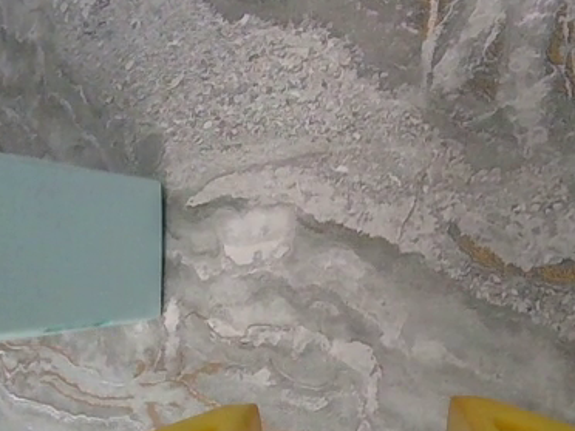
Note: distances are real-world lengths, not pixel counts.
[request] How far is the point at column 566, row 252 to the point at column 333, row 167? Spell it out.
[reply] six centimetres
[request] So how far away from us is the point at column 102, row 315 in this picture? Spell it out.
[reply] sixteen centimetres
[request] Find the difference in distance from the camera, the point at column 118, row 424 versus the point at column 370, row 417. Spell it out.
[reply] four centimetres
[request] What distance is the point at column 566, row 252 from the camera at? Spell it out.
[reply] twelve centimetres
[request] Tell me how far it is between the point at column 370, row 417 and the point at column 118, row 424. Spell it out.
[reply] eight centimetres
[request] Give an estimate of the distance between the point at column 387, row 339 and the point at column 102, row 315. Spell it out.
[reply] eight centimetres
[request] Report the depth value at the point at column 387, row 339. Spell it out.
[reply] fourteen centimetres
